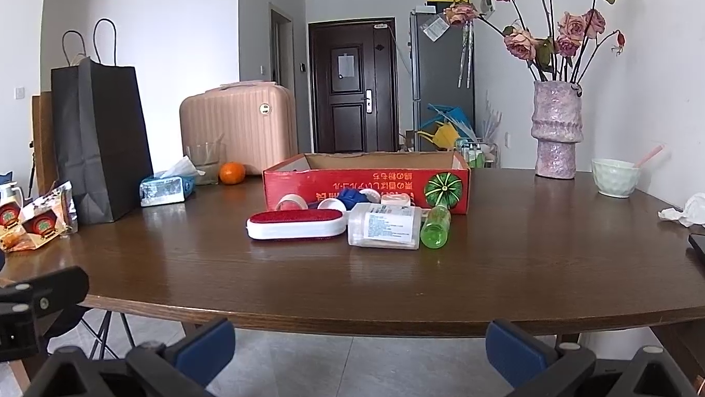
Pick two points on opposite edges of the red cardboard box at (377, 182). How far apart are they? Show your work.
Actual span ≈ 32.0 cm
Opposite edges: (264, 182), (469, 182)
Span in pixels = 469 - 264 = 205 px
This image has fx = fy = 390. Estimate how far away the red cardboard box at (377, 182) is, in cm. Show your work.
Depth = focal length * actual span / span in pixels = 390 * 32.0 / 205 = 60.9 cm
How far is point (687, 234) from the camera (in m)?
0.441
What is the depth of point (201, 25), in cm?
275.0
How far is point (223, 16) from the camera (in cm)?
271.8
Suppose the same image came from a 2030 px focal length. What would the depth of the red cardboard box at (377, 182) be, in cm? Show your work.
Depth = focal length * actual span / span in pixels = 2030 * 32.0 / 205 = 316.9 cm
